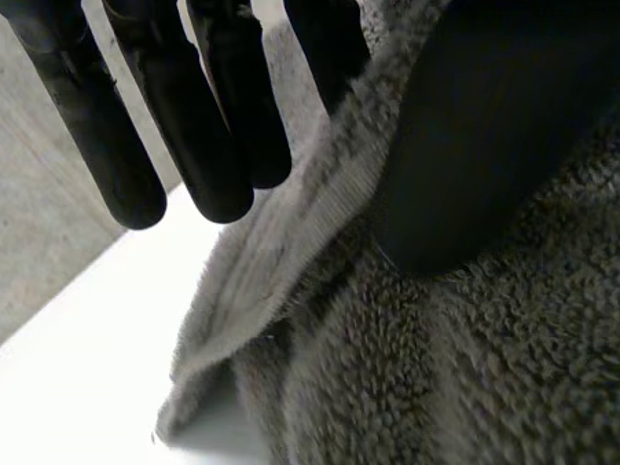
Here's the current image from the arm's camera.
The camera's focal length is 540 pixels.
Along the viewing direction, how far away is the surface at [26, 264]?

approximately 539 mm

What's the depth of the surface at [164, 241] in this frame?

approximately 506 mm

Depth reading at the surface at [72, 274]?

approximately 562 mm

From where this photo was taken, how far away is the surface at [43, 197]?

approximately 549 mm

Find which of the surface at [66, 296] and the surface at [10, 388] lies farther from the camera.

the surface at [66, 296]

